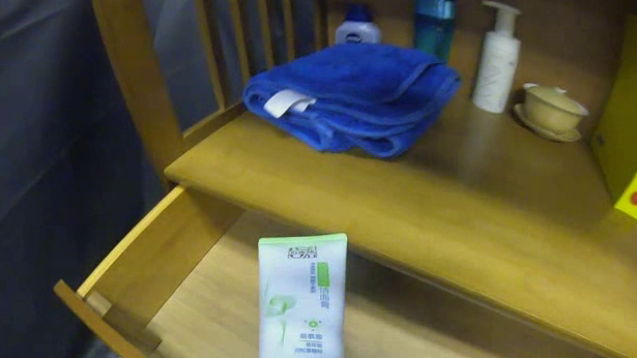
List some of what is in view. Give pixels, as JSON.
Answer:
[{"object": "small white-and-blue bottle", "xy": [357, 25]}, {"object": "white pump bottle", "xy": [497, 59]}, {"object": "teal bottle", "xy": [434, 21]}, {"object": "saucer", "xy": [542, 131]}, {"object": "folded blue towel", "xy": [354, 95]}]

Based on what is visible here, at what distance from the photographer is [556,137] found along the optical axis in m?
0.378

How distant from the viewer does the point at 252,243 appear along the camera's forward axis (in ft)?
1.172

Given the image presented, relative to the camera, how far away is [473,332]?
0.267 metres

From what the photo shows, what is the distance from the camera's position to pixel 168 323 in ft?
0.924

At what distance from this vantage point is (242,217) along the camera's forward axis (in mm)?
391

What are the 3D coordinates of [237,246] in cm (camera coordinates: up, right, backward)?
(-8.2, -8.8, -35.5)

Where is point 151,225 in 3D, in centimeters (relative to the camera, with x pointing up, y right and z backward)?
(-4.1, -15.1, -28.1)

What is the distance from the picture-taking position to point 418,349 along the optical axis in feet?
0.849

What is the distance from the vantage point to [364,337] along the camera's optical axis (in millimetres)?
272

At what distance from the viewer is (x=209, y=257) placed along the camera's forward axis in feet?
1.139
